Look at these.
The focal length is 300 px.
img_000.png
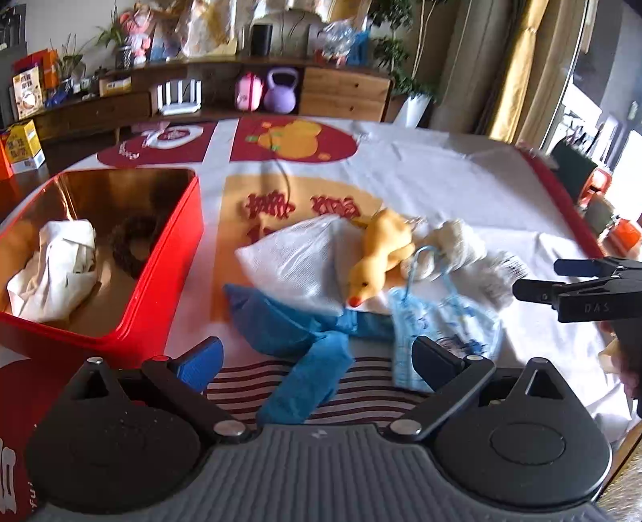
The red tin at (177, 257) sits 21 centimetres from the camera.
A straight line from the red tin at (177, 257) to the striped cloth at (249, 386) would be 11 centimetres long.
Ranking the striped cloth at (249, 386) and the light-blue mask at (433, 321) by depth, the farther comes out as the light-blue mask.
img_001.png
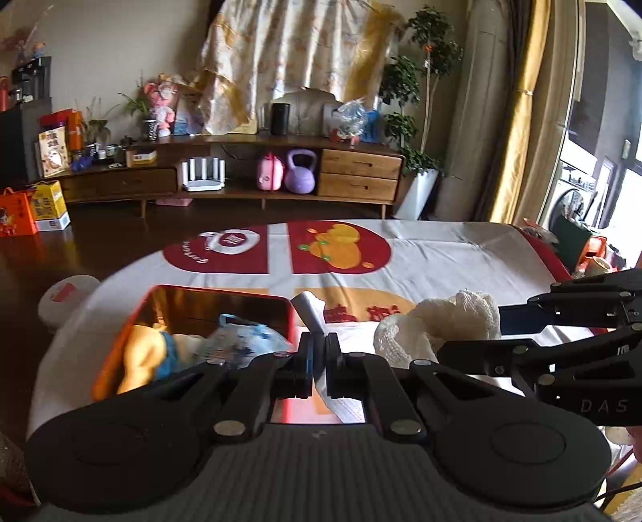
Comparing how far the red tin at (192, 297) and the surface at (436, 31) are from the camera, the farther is the surface at (436, 31).
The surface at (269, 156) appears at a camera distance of 167 centimetres.
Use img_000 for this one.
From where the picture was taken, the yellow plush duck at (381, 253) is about 25 centimetres away.
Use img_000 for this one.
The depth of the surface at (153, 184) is 25 centimetres.
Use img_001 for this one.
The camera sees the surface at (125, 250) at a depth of 136 centimetres.
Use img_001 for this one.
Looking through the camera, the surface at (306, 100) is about 175 centimetres away.
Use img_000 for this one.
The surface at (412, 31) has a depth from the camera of 132 centimetres.
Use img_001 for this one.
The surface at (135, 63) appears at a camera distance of 134 centimetres.
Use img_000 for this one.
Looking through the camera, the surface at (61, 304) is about 17 centimetres away.
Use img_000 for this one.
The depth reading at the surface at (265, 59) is 138 centimetres.
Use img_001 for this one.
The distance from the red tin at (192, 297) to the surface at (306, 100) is 180 centimetres.
